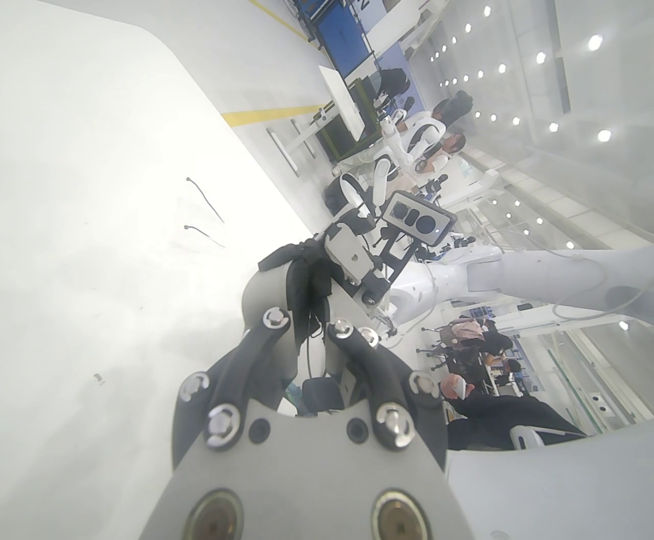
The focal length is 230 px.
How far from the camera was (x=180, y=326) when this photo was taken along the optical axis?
0.302 m

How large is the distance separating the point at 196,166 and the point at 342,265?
1.320 ft

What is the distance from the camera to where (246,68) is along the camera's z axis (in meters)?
2.160

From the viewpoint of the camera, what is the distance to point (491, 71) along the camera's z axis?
15.623 ft

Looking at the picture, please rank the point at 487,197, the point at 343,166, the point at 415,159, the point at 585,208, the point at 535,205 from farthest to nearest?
1. the point at 487,197
2. the point at 535,205
3. the point at 585,208
4. the point at 343,166
5. the point at 415,159

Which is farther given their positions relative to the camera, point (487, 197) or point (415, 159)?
point (487, 197)

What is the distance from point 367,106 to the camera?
2434 millimetres

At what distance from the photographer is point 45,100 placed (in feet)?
0.898

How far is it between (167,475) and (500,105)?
7.270 m

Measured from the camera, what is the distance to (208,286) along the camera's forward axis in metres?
0.355

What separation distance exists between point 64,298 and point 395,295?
388 mm

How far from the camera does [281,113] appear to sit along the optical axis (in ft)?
7.940

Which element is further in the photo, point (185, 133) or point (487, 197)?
point (487, 197)

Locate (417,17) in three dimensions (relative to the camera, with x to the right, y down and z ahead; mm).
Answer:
(2139, -5205, 4725)

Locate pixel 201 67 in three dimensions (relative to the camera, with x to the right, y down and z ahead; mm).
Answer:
(-804, -1419, 1614)

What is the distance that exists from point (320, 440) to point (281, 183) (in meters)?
2.029

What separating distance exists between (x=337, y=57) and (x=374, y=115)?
331.5 cm

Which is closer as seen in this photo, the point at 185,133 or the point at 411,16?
the point at 185,133

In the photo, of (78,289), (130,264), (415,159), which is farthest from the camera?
(415,159)

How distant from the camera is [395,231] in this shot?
250 mm

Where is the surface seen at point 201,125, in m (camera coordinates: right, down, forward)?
(-0.235, -0.295, 0.472)

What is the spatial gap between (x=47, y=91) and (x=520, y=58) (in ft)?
22.026

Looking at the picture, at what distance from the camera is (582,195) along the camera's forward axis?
4.077m
